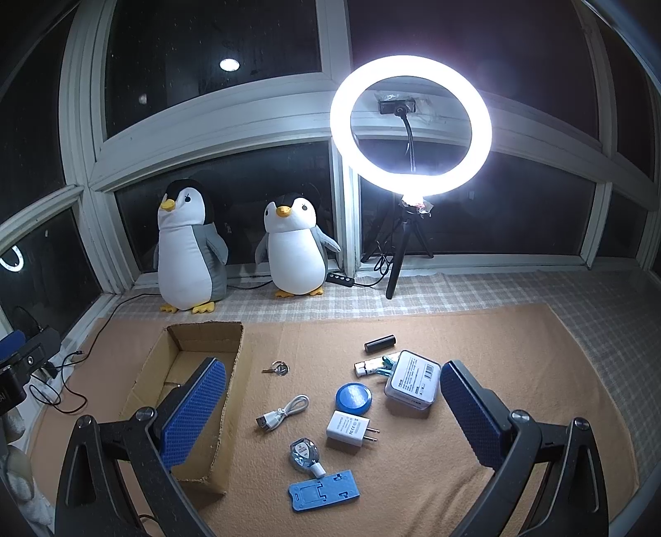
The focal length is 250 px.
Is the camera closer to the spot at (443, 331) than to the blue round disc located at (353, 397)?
No.
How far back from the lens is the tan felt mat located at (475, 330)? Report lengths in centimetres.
42.3 centimetres.
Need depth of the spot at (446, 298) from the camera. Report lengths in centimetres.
51.5 centimetres.
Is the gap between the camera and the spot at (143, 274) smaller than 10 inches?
No.
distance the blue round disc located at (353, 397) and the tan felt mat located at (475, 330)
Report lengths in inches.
10.7 inches.
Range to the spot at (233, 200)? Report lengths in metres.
0.558 metres.
